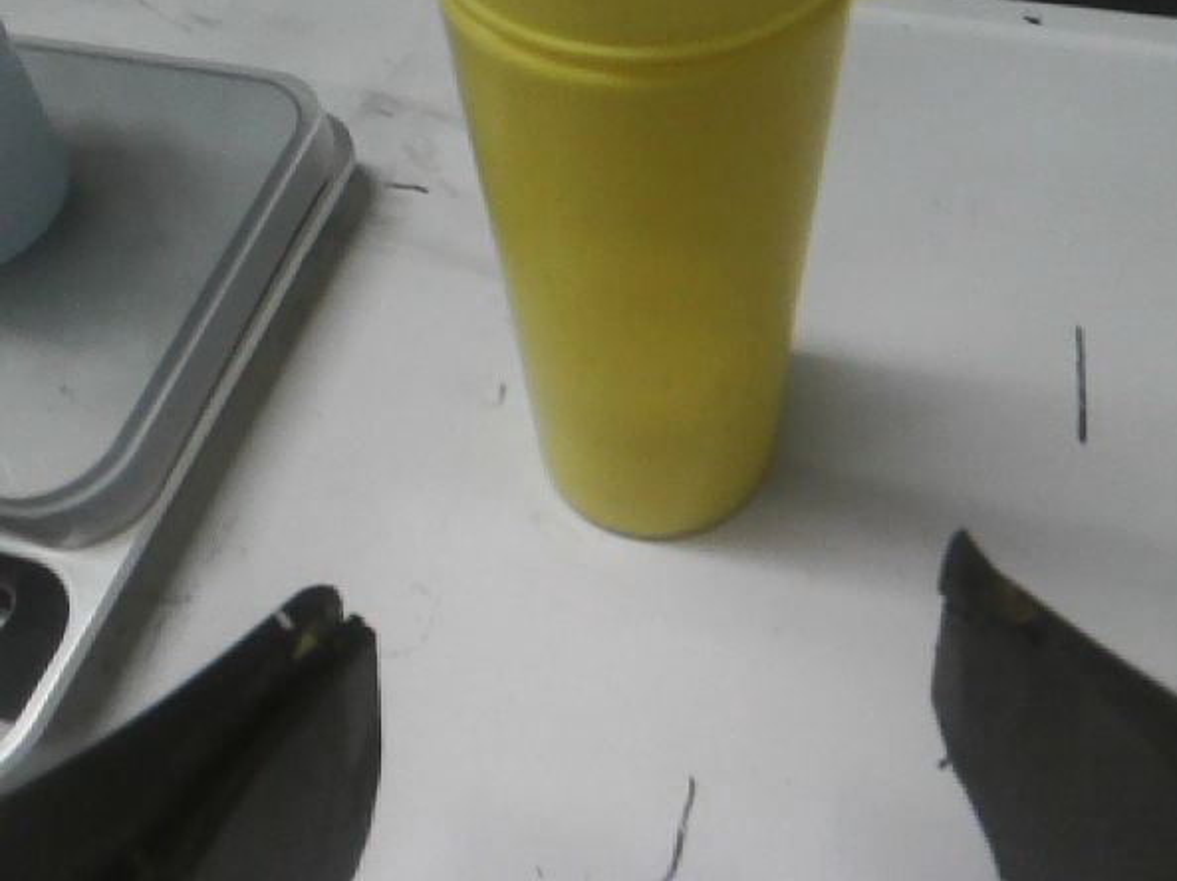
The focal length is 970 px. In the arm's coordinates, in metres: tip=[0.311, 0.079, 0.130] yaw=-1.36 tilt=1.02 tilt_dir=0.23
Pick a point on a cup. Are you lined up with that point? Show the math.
Cup: pixel (646, 68)
Going straight down, the gripper lands at: (674, 862)
Error right in the picture ~ 0.002 m
Error up in the picture ~ 0.066 m
Picture right, in the arm's axes = (cos(yaw), sin(yaw)) = (cos(-1.36), sin(-1.36)) = (0.209, -0.978)
Picture up, in the arm's axes = (-sin(yaw), cos(yaw)) = (0.978, 0.209)
Move = error right * picture right + error up * picture up = 0.002 * (0.209, -0.978) + 0.066 * (0.978, 0.209) = (0.065, 0.012) m
Target = tip + move = (0.311, 0.079) + (0.065, 0.012) = (0.376, 0.091) m
Distance to move = sqrt(0.065**2 + 0.012**2) = 0.066 m
Lined up (within 0.02 m)? 0.066 >= 0.02, so no
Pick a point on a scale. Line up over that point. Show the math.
Scale: pixel (209, 167)
Going straight down, the gripper lands at: (674, 862)
Error right in the picture ~ -0.121 m
Error up in the picture ~ 0.168 m
Picture right, in the arm's axes = (cos(yaw), sin(yaw)) = (cos(-1.36), sin(-1.36)) = (0.209, -0.978)
Picture up, in the arm's axes = (-sin(yaw), cos(yaw)) = (0.978, 0.209)
Move = error right * picture right + error up * picture up = -0.121 * (0.209, -0.978) + 0.168 * (0.978, 0.209) = (0.139, 0.153) m
Target = tip + move = (0.311, 0.079) + (0.139, 0.153) = (0.450, 0.232) m
Distance to move = sqrt(0.139**2 + 0.153**2) = 0.207 m
Already lined up (within 0.02 m)? 0.207 >= 0.02, so no
